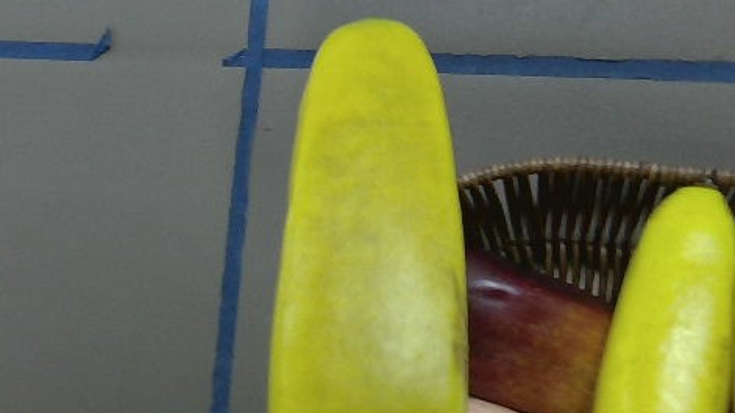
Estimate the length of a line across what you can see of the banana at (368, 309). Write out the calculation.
Actual span: about 3.5 cm
Endpoints: (275, 309), (465, 309)
Span in the image = 465 - 275 = 190 px
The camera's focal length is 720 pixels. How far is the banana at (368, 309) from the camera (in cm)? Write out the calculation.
Distance from the camera = focal length * actual span / span in the image = 720 * 3.5 / 190 = 13.3 cm
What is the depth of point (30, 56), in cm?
41.4
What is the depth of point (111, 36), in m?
0.40
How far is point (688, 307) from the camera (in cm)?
24.9
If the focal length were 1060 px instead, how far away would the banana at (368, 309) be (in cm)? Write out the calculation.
Distance from the camera = focal length * actual span / span in the image = 1060 * 3.5 / 190 = 19.5 cm
